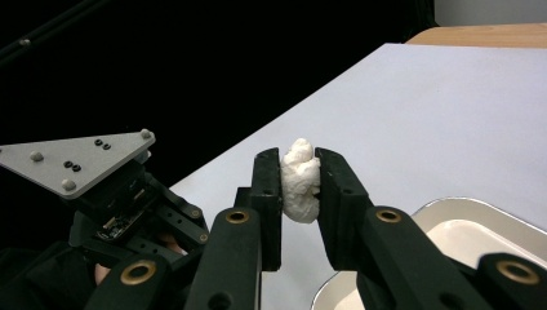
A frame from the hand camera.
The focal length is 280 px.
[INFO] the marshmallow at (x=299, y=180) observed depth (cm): 9.5
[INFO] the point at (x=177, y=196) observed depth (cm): 21.9
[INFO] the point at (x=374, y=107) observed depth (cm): 38.2
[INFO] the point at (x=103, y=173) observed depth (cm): 16.7
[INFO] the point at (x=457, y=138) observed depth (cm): 27.2
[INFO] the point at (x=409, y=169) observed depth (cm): 27.1
